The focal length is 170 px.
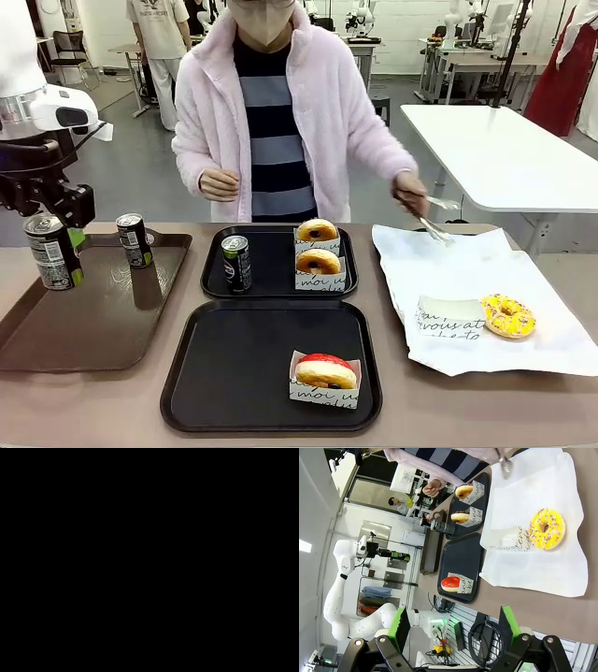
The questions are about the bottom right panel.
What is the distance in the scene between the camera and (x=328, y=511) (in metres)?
2.864

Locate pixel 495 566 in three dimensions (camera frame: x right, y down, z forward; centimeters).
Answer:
(12.9, 1.0, 46.1)

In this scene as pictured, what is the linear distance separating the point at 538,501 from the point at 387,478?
4.602 meters

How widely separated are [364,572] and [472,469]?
12.653ft

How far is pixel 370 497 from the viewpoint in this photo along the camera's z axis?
12.666ft

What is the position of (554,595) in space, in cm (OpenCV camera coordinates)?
(22.6, 6.8, 30.7)

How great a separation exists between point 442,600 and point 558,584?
84.7 cm

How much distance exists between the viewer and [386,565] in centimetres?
406.1

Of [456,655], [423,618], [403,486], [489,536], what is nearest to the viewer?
[489,536]

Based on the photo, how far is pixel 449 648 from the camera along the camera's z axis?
36.72 inches

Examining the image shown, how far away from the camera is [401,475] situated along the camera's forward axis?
8.492ft

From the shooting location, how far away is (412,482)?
268.7 centimetres

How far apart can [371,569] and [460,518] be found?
12.651 ft

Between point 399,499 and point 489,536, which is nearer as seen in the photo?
point 489,536

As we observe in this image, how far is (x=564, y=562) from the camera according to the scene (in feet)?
0.919

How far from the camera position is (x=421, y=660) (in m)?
1.073

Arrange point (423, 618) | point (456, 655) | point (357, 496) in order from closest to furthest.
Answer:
point (456, 655), point (423, 618), point (357, 496)

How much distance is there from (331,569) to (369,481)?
2484 millimetres

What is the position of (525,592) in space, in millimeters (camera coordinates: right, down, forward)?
(189, 72, 384)

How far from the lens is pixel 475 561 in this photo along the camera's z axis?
607 mm

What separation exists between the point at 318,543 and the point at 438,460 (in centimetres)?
341.3

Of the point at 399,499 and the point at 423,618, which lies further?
the point at 399,499

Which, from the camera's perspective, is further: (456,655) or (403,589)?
(403,589)
